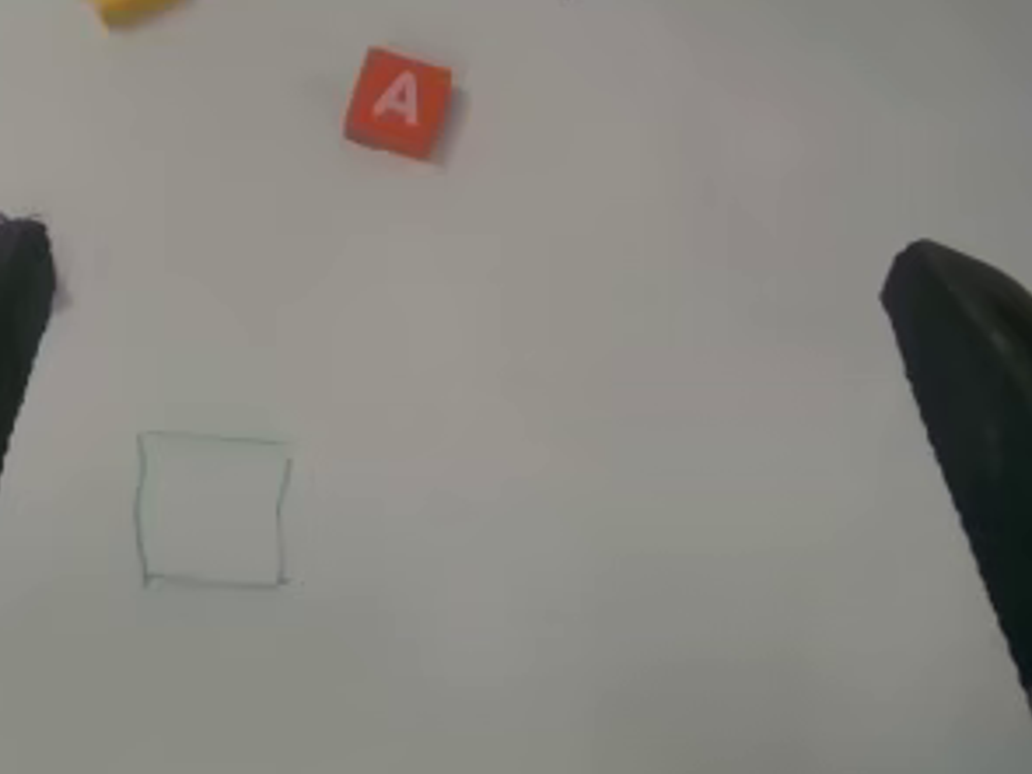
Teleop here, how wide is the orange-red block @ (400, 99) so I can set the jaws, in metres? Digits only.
0.034
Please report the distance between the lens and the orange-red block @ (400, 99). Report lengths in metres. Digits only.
0.388
